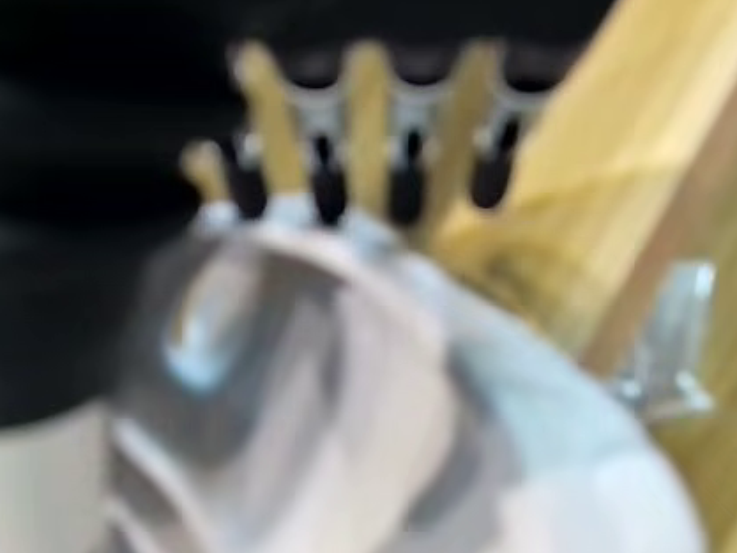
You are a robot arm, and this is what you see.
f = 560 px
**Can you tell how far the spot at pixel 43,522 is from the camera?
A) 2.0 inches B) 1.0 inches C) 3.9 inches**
C) 3.9 inches

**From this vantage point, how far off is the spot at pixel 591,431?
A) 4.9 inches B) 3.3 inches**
A) 4.9 inches

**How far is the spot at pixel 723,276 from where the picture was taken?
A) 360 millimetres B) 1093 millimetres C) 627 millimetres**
A) 360 millimetres

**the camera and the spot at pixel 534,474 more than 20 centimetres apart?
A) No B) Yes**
A) No

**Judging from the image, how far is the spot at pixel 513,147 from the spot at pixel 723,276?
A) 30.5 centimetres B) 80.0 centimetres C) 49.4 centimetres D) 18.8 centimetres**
A) 30.5 centimetres

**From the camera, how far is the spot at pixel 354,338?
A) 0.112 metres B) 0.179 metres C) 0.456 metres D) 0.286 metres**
B) 0.179 metres

